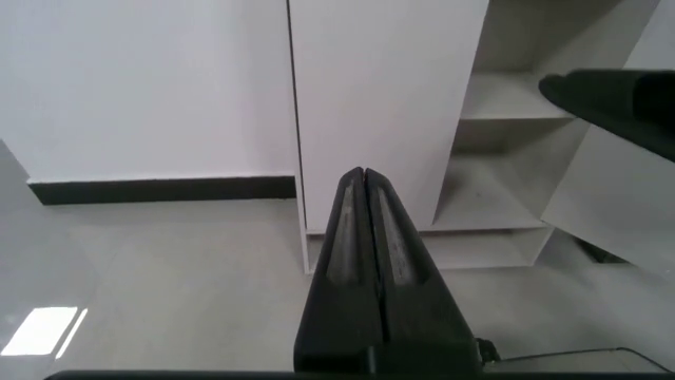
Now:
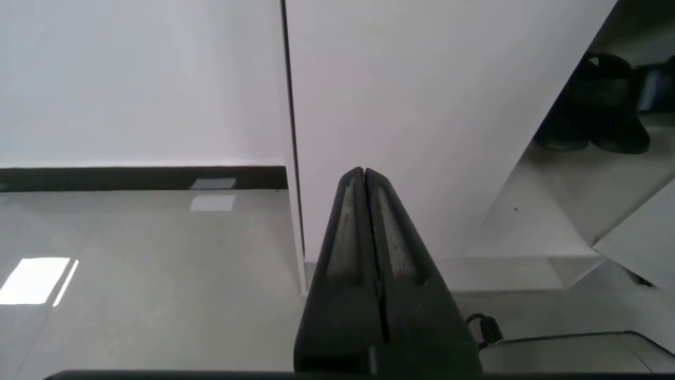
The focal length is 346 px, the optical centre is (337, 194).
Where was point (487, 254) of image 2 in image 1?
[454, 226]
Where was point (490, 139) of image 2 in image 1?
[434, 116]
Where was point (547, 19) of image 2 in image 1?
[452, 23]
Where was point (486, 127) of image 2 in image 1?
[429, 105]
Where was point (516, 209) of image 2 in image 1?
[477, 193]
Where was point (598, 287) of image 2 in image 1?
[559, 261]
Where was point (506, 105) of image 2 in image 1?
[439, 86]
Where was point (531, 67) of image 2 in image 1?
[449, 57]
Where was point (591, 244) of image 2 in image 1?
[539, 214]
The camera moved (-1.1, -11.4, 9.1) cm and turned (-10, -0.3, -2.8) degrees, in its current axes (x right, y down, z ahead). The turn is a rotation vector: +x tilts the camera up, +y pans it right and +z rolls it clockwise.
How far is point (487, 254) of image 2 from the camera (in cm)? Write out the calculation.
Same point in image 1: (454, 226)
Lens distortion: small
Without the rotation = (454, 226) rotated by (10, 0.3, 2.8) degrees = (456, 171)
Shift in y = 171 − 254 = -83 px
Pixels from centre = 171 − 194 = -23 px
Depth = (focal length × move down − pixels from centre × move ahead) / shift = (346 × (-11.4) − (-23) × 9.1) / (-83) = (-3944.4 − (-209.3)) / (-83) = -3735.1 / (-83) = 45.0 cm
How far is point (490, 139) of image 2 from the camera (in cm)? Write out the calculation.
Same point in image 1: (434, 116)
Lens distortion: small
Without the rotation = (434, 116) rotated by (10, 0.3, 2.8) degrees = (447, 54)
Shift in y = 54 − 139 = -85 px
Pixels from centre = 54 − 194 = -140 px
Depth = (focal length × move down − pixels from centre × move ahead) / shift = (346 × (-11.4) − (-140) × 9.1) / (-85) = (-3944.4 − (-1274)) / (-85) = -2670.4 / (-85) = 31.4 cm
